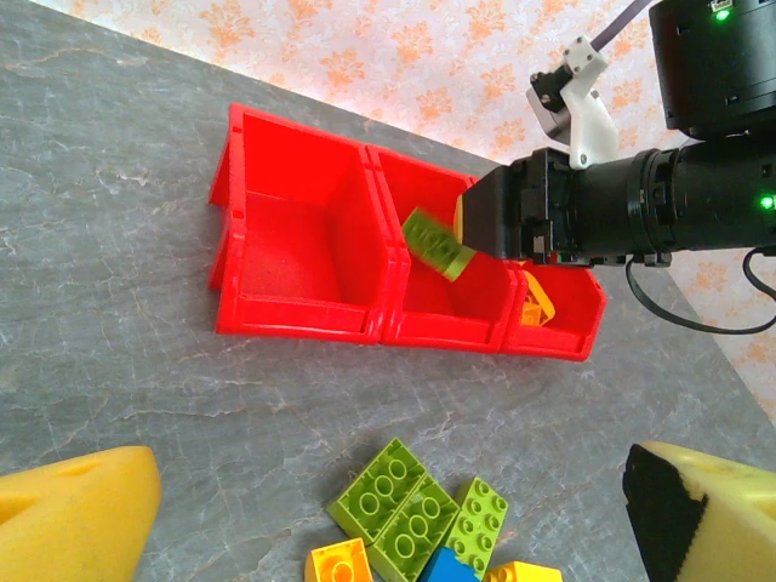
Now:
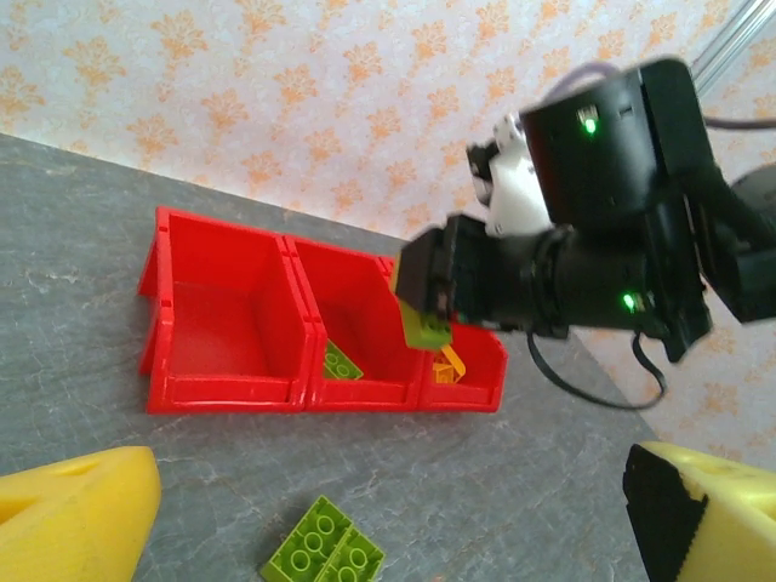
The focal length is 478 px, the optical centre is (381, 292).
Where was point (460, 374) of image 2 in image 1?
[548, 316]
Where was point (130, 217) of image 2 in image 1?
[202, 117]
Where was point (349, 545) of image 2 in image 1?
[422, 492]
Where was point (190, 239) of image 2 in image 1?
[266, 143]
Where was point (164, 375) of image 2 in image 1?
[234, 293]
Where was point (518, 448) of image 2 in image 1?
[603, 401]
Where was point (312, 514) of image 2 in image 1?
[384, 456]
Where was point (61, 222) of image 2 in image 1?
[132, 118]
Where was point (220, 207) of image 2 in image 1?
[296, 112]
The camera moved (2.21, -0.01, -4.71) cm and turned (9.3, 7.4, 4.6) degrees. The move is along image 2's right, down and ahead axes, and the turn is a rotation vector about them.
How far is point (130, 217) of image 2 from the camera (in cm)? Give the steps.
Match in image 1: (202, 117)
Lens distortion: small
Corrected for the turn = (202, 117) rotated by (-9.3, -7.4, -4.6) degrees = (126, 210)
Disparity in y = 210 - 217 = -7 px, too small to triangulate
Depth: about 50.9 cm
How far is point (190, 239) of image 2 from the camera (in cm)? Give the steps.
Match in image 1: (266, 143)
Lens distortion: small
Corrected for the turn = (266, 143) rotated by (-9.3, -7.4, -4.6) degrees = (195, 232)
Disparity in y = 232 - 239 = -7 px, too small to triangulate
Depth: about 43.9 cm
